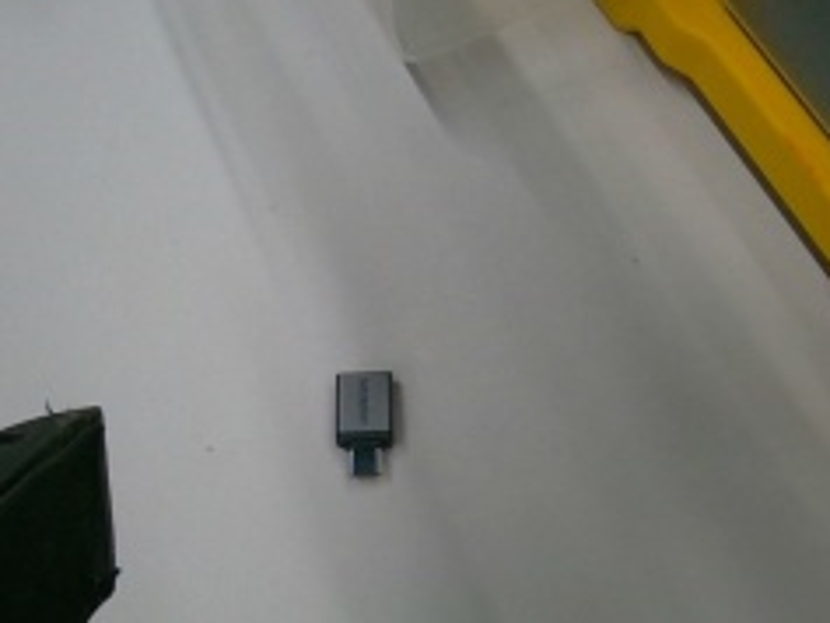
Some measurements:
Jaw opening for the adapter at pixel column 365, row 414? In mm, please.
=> 14 millimetres.
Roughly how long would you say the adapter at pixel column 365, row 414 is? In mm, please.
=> 26 millimetres.
